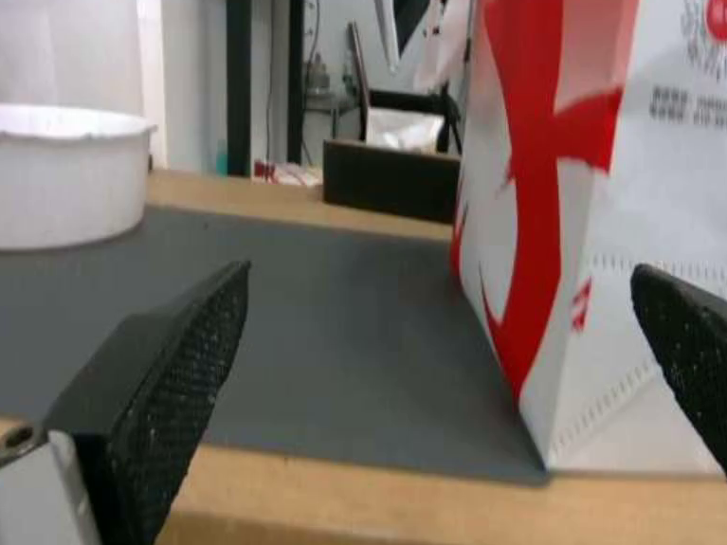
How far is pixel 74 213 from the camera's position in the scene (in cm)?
48.3

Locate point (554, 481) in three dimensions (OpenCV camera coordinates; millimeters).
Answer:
(99, 81, 231)

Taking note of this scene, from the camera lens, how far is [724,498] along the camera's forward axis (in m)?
0.22

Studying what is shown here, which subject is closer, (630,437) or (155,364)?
(155,364)

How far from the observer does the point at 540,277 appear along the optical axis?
0.24 metres

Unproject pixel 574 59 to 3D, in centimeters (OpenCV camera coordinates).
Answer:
(10.2, -7.7, 21.1)

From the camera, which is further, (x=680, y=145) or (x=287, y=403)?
(x=287, y=403)

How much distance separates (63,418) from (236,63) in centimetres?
96.4

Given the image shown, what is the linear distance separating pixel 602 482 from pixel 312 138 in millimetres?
1727

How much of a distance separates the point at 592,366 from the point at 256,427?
183 mm

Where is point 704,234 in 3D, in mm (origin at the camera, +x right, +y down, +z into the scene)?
(159, -13, 200)

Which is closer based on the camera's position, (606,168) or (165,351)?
(165,351)

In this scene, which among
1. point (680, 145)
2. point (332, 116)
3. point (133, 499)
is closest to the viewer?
point (133, 499)

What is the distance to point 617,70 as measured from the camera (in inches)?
7.31

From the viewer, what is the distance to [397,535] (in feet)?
0.66

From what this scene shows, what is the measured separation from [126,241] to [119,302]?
0.14m

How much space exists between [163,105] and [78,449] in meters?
0.88

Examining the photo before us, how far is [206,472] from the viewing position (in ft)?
0.77

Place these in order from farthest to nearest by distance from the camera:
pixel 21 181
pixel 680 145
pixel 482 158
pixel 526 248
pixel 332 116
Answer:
pixel 332 116 > pixel 21 181 > pixel 482 158 > pixel 526 248 > pixel 680 145

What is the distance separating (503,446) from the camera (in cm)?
25.5

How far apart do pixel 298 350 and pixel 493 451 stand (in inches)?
6.20

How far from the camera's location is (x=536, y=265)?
0.25m

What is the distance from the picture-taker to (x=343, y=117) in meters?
1.99
